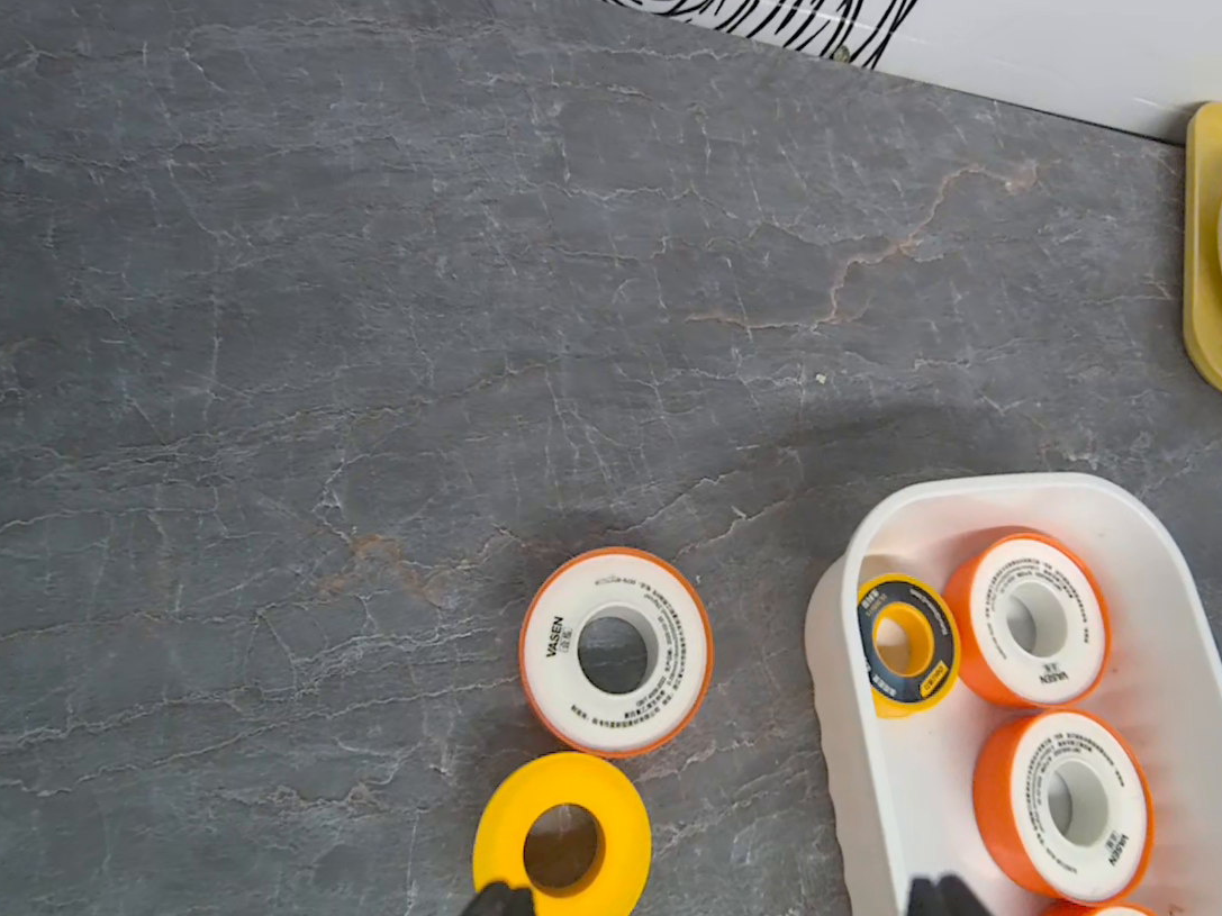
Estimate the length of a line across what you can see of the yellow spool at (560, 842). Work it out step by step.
Physical size ≈ 5.8 cm
Opposite edges: (502, 784), (631, 912)
Size in the image = √((631 − 502)² + (912 − 784)²) = 182 px
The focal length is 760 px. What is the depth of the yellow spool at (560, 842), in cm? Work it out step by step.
Depth = focal length × physical size ÷ size in the image = 760 × 5.8 ÷ 182 = 24.2 cm
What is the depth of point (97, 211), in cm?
29.2
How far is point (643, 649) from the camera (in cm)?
30.2
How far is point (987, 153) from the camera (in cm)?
45.5
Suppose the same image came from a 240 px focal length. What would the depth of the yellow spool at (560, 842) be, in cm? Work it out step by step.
Depth = focal length × physical size ÷ size in the image = 240 × 5.8 ÷ 182 = 7.6 cm
